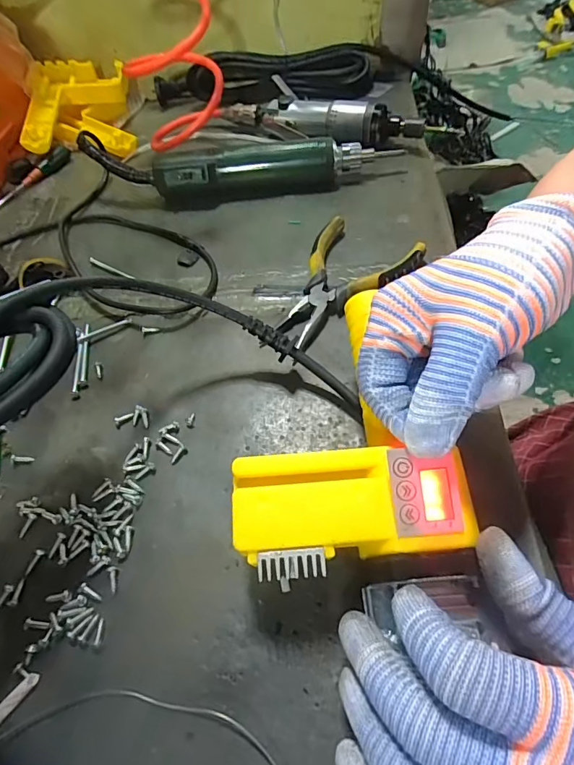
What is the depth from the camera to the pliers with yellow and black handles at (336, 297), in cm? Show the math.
Edge pixels: (294, 341), (425, 245)
Physical size parallel to the image plane: about 13.4 cm
Size in the image = sqrt((425 - 294)^2 + (341 - 245)^2) = 162 px
Focal length: about 430 px
Distance = focal length * physical size / size in the image = 430 * 13.4 / 162 = 35.6 cm
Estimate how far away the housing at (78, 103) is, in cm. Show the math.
Edge pixels: (19, 138), (137, 138)
Physical size parallel to the image plane: about 14.5 cm
Size in the image = 137 - 19 = 118 px
Distance = focal length * physical size / size in the image = 430 * 14.5 / 118 = 52.8 cm
